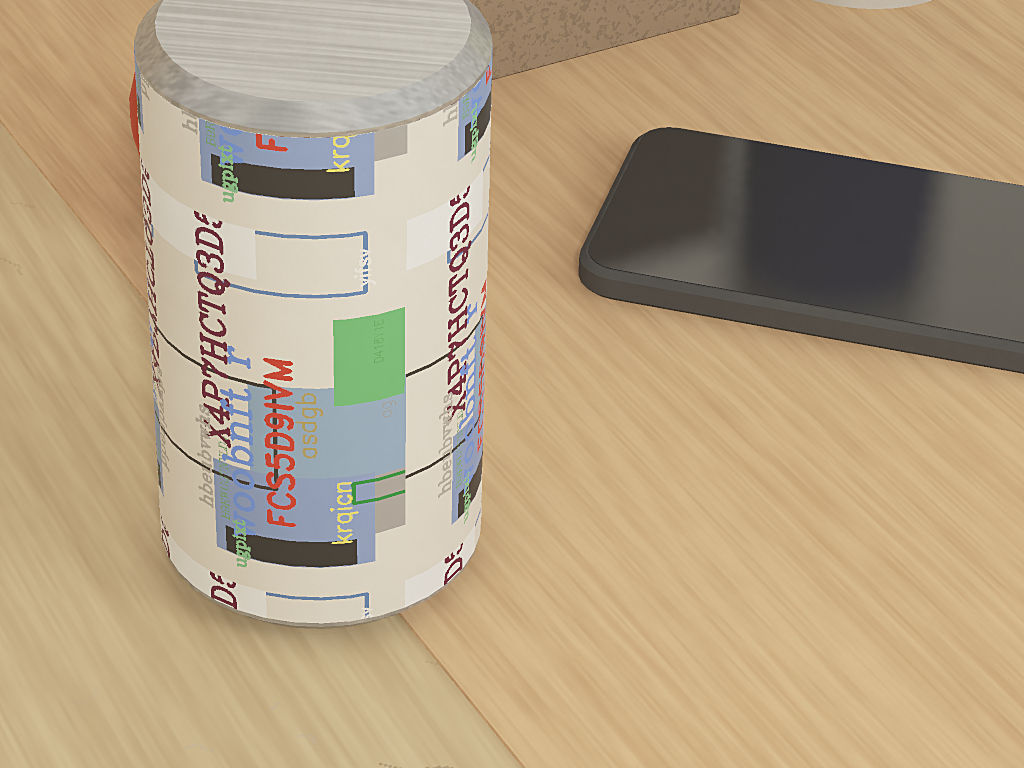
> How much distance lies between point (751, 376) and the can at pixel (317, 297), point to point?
Approx. 0.155 m
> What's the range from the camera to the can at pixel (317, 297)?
Approx. 0.545 m
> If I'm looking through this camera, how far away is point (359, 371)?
Approx. 0.557 m
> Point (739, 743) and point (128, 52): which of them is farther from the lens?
Point (128, 52)
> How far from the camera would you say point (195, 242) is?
Approx. 0.547 m
